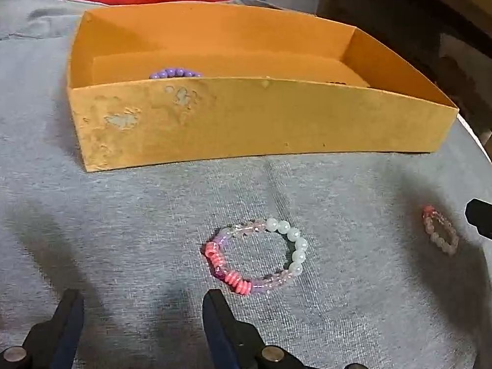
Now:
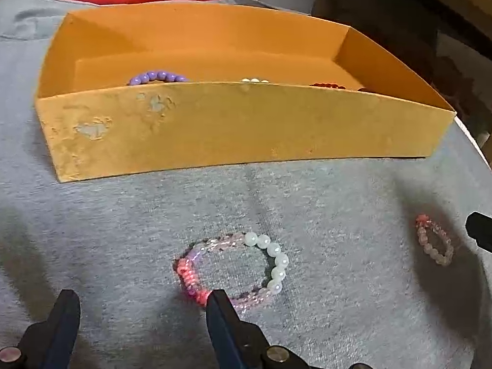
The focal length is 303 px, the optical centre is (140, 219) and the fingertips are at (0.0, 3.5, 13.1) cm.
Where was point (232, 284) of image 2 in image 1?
[256, 266]
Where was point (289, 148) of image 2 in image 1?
[303, 142]
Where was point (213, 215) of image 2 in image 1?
[236, 203]
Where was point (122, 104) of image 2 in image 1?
[151, 96]
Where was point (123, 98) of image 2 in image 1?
[152, 90]
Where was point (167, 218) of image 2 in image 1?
[192, 205]
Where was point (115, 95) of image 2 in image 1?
[144, 87]
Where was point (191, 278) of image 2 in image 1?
[218, 260]
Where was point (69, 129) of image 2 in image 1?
[99, 119]
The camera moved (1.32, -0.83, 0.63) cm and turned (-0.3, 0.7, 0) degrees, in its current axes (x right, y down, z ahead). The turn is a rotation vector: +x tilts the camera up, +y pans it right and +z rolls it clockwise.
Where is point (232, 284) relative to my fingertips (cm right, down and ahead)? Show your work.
Same point in image 1: (256, 266)
Lens distortion: too large to triangulate
Depth by eye ≈ 14.6 cm
Right of the camera ≈ 4.6 cm
Down from the camera ≈ 3.3 cm
From the fingertips = (right, down, depth) - fingertips = (4.6, 3.3, 14.6) - (0.0, 3.5, 13.1) = (4.6, -0.2, 1.5) cm
Is that point where the fingertips would close? maybe
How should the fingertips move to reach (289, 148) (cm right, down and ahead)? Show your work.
Same point in image 1: (303, 142)
Lens distortion: too large to triangulate
Depth by eye ≈ 18.1 cm
Right of the camera ≈ 9.9 cm
Down from the camera ≈ -4.7 cm
From the fingertips = (right, down, depth) - fingertips = (9.9, -4.7, 18.1) - (0.0, 3.5, 13.1) = (9.9, -8.2, 5.0) cm
Is that point where the fingertips would close? no
